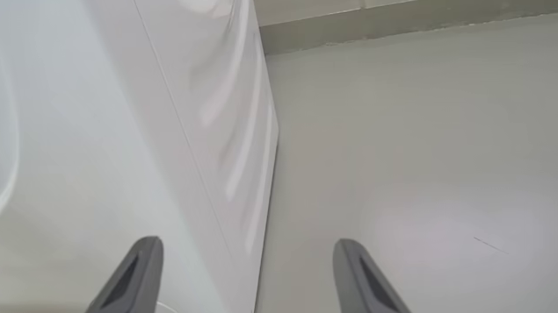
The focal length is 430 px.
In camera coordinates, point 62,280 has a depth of 388 millimetres.
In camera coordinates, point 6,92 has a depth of 262 millimetres.
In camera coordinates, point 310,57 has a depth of 972 millimetres.
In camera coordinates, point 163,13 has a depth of 306 millimetres.
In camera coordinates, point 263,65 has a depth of 664 millimetres.
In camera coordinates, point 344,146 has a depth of 709 millimetres.
